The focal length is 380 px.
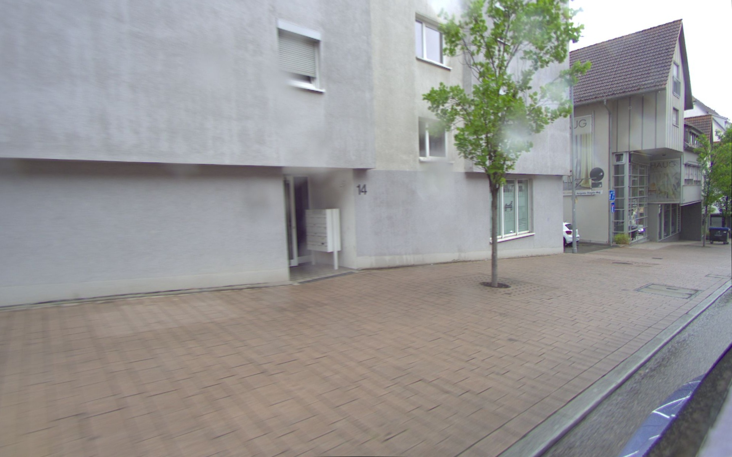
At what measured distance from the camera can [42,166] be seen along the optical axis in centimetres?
528

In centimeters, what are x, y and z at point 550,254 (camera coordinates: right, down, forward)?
(774, 121, 1546)

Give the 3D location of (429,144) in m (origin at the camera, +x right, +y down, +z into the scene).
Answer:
(1.99, -2.23, 11.07)

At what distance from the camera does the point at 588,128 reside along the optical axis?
24777 mm

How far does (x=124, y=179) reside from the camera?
594cm

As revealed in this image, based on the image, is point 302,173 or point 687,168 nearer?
point 302,173

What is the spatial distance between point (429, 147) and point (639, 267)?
800 cm

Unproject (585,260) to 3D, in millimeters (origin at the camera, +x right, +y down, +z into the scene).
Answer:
(8217, 1289, 13842)

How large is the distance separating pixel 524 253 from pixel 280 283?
10.6m

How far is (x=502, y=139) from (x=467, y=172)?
4.66 metres

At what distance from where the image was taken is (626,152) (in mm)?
24058

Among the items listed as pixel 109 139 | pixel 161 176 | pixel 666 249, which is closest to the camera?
pixel 109 139

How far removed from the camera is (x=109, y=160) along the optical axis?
5.75 metres

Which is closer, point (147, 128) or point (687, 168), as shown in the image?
point (147, 128)

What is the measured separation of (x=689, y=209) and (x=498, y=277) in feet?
117

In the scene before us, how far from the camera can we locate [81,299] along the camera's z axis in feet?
18.1

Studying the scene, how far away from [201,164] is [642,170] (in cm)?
2902

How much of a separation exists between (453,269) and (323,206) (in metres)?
3.76

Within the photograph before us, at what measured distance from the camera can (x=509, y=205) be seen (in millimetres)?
14343

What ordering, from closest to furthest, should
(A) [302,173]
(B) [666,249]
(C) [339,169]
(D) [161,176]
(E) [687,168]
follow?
(D) [161,176] → (C) [339,169] → (A) [302,173] → (B) [666,249] → (E) [687,168]

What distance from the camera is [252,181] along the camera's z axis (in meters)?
7.34

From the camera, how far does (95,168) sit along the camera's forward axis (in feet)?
18.6
